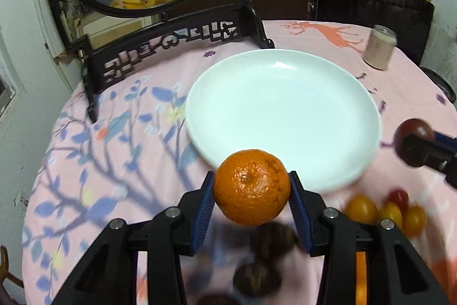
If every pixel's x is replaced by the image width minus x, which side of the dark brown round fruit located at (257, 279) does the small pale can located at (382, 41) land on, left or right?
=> left
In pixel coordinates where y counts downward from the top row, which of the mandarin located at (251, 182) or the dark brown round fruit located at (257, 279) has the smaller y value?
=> the mandarin
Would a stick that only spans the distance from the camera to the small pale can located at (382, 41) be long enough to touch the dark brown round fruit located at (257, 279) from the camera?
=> yes
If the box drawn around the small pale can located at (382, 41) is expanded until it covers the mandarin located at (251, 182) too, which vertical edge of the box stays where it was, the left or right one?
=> right
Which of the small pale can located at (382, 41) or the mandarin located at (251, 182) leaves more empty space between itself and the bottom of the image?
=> the small pale can
